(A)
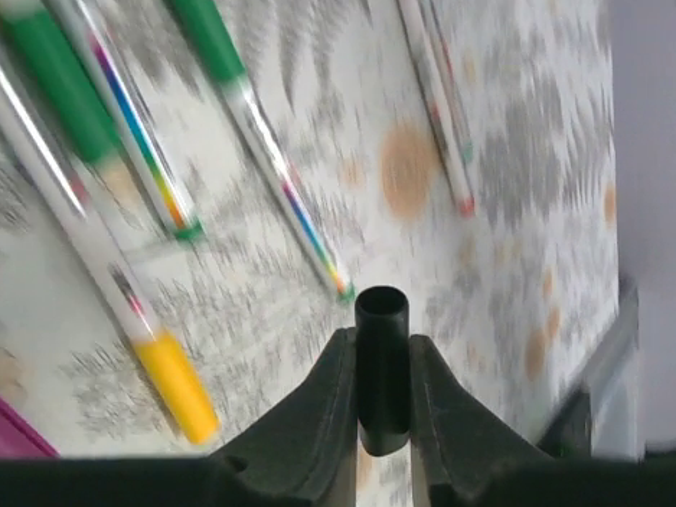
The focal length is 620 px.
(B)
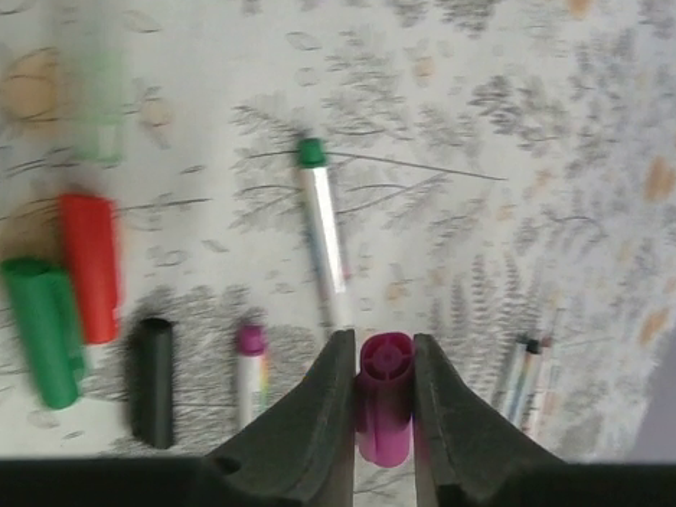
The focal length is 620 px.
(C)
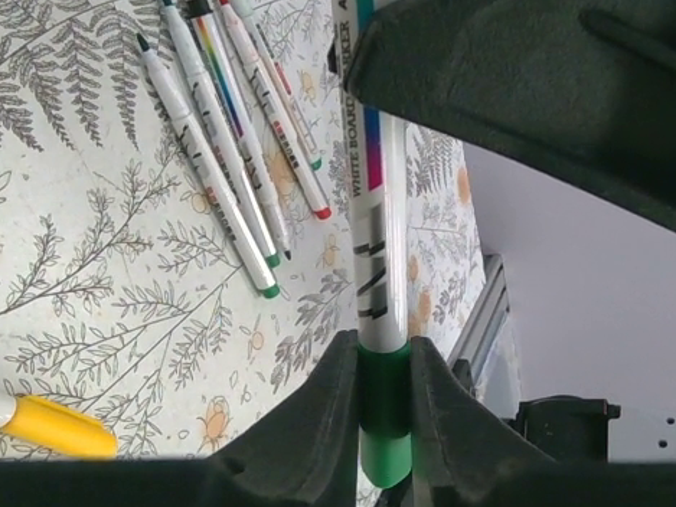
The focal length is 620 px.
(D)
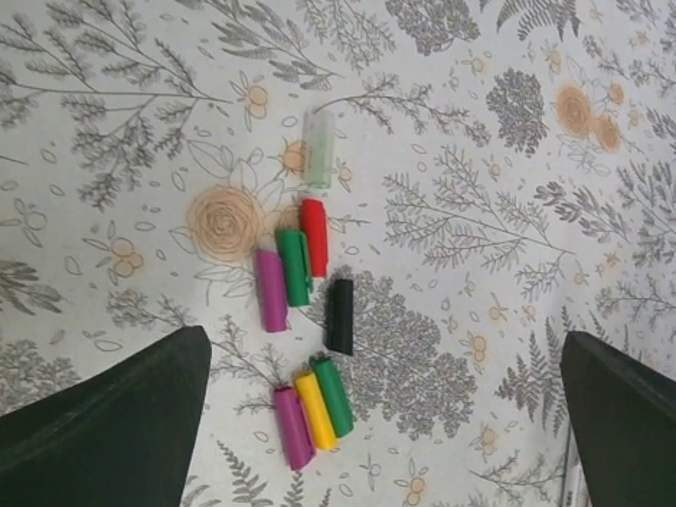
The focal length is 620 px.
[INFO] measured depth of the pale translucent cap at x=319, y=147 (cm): 34.9
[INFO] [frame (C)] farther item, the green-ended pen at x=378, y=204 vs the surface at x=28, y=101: surface at x=28, y=101
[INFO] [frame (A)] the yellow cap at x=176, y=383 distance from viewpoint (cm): 19.3
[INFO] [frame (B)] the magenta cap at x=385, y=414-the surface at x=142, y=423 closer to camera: magenta cap at x=385, y=414
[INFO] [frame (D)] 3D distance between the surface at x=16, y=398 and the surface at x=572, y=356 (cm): 23.2
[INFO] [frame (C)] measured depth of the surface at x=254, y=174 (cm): 31.3
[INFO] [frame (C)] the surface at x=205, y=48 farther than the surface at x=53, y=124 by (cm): 6.6
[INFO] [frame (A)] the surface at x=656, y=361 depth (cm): 70.5
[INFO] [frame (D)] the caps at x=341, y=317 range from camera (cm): 33.6
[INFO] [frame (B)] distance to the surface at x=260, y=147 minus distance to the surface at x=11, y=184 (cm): 4.7
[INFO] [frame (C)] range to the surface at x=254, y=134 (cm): 31.2
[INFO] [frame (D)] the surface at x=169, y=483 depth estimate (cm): 12.7
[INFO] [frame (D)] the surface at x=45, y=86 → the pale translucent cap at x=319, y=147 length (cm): 13.5
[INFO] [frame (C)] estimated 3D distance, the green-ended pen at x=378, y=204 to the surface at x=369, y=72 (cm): 2.6
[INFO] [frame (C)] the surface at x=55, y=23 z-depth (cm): 22.7
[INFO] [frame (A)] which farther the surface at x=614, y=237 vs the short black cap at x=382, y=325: surface at x=614, y=237
